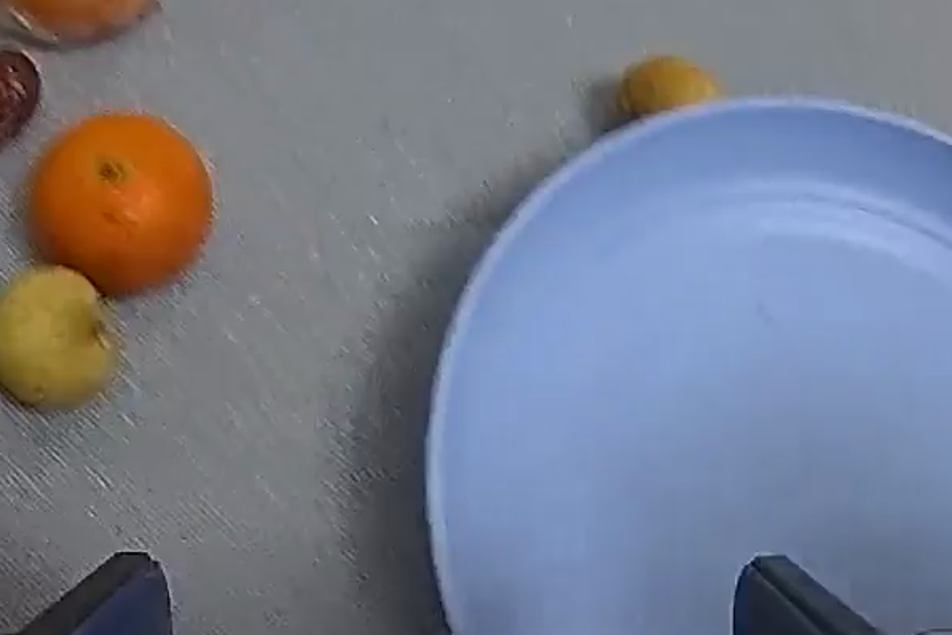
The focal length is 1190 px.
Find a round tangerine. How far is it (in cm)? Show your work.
Position in the image: (115, 198)
Endpoints: (45, 152), (202, 248)
Size in pixels = sqrt((202 - 45)**2 + (248 - 152)**2) = 184 px
Actual size ~ 3.8 cm
Distance = focal length * actual size / size in pixels = 1190 * 3.8 / 184 = 24.6 cm
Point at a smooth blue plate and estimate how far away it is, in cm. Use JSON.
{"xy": [815, 335], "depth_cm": 26.7}
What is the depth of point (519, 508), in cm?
22.7
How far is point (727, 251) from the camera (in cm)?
26.6
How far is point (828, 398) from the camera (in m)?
0.261
